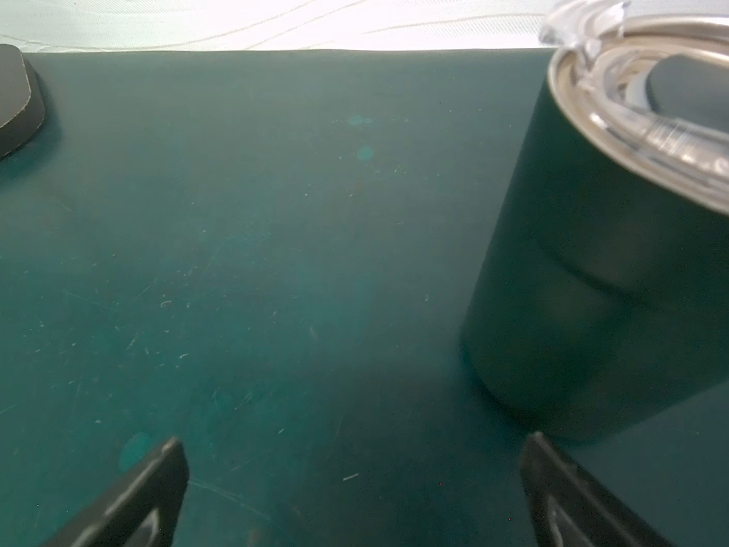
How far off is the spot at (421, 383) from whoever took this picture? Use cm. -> Roughly 17.2 cm from the viewpoint.
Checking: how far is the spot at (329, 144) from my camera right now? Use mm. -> The camera is 283 mm from the spot at (329, 144).
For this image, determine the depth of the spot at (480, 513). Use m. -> 0.144 m, roughly.
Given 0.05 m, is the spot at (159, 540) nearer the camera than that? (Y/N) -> N
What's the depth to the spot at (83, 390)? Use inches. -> Somewhere near 6.7 in.
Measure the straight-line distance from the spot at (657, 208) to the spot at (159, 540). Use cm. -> roughly 13.1 cm
